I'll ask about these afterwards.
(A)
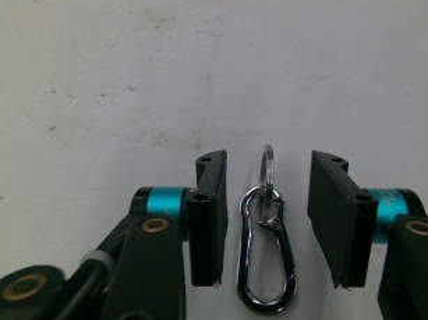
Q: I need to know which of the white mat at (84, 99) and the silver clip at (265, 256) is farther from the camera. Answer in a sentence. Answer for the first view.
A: The white mat is deeper.
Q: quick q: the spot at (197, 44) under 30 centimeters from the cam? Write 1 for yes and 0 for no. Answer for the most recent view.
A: 1
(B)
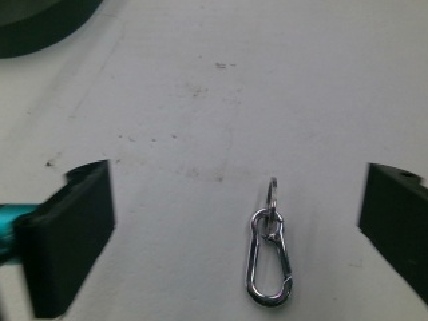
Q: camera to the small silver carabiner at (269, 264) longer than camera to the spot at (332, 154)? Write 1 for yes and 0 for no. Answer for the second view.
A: 0
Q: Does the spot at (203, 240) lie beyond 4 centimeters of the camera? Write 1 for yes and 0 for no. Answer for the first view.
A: 1
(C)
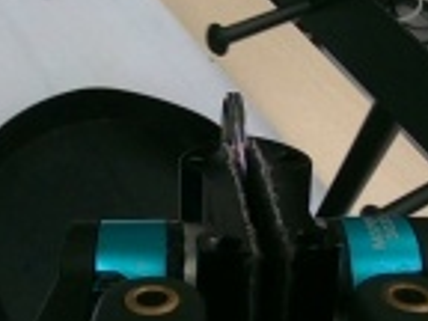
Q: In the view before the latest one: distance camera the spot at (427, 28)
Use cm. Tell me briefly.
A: 23.3 centimeters or so.
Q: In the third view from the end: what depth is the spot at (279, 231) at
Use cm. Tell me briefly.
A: 12.1 centimeters from the camera.
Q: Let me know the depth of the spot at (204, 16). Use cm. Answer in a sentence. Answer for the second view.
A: It's about 26.6 centimeters away.
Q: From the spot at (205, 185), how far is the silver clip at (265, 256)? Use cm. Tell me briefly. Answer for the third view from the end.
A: roughly 5.7 centimeters
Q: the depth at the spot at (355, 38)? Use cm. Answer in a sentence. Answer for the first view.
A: The camera is 15.1 centimeters from the spot at (355, 38).
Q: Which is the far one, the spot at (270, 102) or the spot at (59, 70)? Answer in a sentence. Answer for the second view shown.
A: It would be the spot at (59, 70).
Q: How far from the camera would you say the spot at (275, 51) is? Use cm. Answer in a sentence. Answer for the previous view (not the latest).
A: The depth is 23.4 centimeters.
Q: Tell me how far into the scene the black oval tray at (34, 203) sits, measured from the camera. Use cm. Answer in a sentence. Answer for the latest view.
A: It's roughly 34.4 centimeters from the lens.
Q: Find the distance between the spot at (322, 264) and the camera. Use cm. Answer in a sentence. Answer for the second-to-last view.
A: The depth is 15.2 centimeters.
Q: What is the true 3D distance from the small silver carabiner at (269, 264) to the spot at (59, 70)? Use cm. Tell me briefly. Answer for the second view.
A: roughly 23.1 centimeters
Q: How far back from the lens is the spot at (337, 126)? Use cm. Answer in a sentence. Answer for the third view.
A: I'd estimate 43.3 centimeters.
